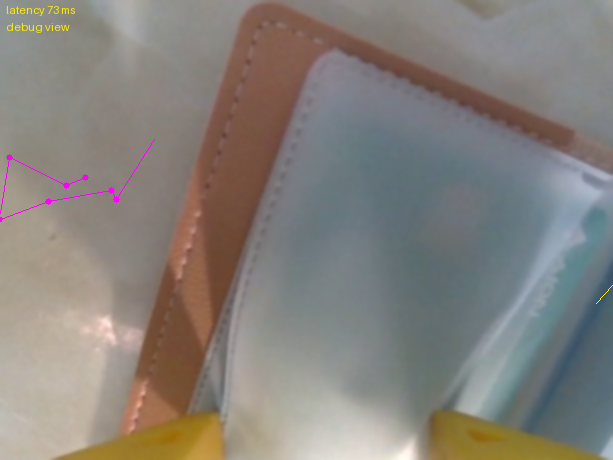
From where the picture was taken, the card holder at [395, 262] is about 82 millimeters away.
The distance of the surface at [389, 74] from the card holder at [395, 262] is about 32 millimeters.
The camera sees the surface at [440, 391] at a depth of 87 millimeters.
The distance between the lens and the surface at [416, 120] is 79 millimeters.
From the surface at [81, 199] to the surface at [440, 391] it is 75 millimeters.
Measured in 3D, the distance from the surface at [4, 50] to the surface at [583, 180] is 102 millimeters.
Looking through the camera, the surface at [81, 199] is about 89 millimeters away.
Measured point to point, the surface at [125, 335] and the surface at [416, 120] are 68 millimeters apart.
